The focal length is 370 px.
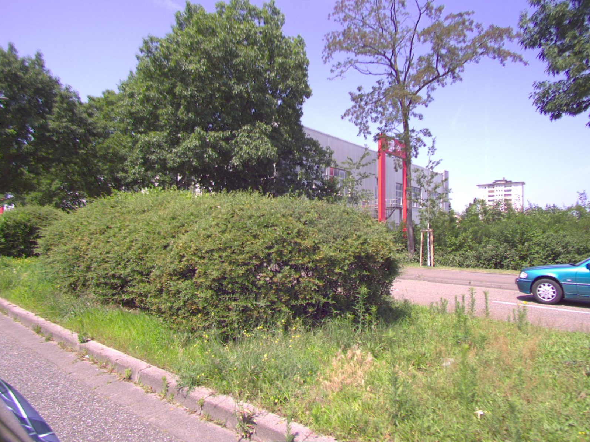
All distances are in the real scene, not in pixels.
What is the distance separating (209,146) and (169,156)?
329cm

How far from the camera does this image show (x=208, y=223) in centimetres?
476

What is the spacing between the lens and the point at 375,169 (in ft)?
156

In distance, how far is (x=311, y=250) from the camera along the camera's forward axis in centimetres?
434

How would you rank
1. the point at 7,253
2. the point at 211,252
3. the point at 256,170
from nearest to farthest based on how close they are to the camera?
the point at 211,252 < the point at 7,253 < the point at 256,170

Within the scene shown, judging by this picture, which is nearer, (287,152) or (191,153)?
(191,153)

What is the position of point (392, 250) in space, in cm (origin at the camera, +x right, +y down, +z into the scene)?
(118, 34, 440)

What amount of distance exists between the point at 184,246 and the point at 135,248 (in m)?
1.24

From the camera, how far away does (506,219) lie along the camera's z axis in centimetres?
2603

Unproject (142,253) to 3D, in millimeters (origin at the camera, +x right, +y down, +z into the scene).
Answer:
(-2184, 449, 5352)

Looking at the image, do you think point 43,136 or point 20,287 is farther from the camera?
point 43,136

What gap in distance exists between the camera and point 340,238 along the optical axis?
4.33 m

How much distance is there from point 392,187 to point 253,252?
49.1m

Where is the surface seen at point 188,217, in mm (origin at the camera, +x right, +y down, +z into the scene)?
(-1608, -48, 5613)

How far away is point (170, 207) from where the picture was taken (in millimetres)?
6714

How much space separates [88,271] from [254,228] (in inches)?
158

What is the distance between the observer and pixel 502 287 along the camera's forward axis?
12.1m

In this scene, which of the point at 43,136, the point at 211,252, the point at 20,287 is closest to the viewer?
the point at 211,252

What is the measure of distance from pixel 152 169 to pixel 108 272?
20.9 metres

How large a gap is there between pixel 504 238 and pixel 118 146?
30.6m

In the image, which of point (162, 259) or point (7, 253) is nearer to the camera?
point (162, 259)

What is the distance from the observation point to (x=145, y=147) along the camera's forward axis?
2326cm

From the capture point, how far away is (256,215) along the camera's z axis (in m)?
4.54
